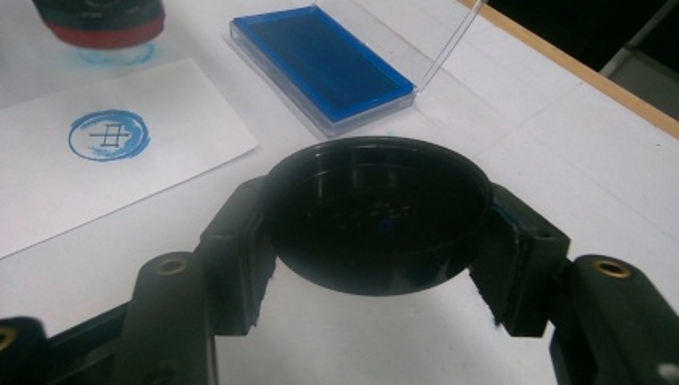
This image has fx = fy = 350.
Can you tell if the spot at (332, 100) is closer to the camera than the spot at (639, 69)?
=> Yes.
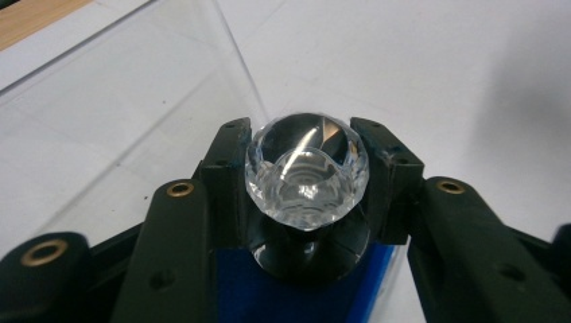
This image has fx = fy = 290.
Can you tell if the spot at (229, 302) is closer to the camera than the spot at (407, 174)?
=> No.
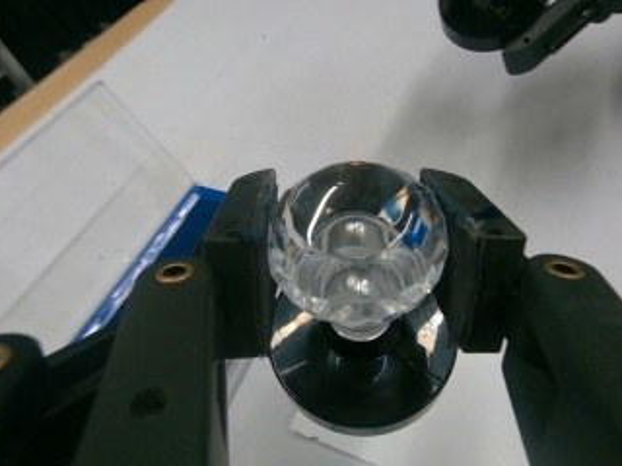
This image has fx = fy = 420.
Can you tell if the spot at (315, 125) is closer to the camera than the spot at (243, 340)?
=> No.
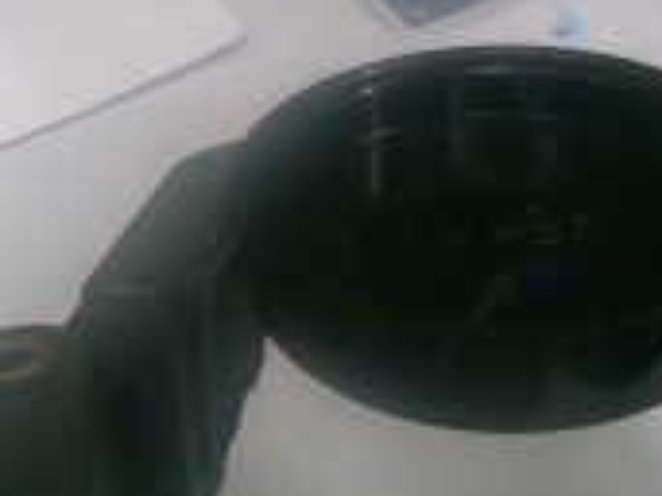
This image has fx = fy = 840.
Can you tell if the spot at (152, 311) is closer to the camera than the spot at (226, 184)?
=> Yes.
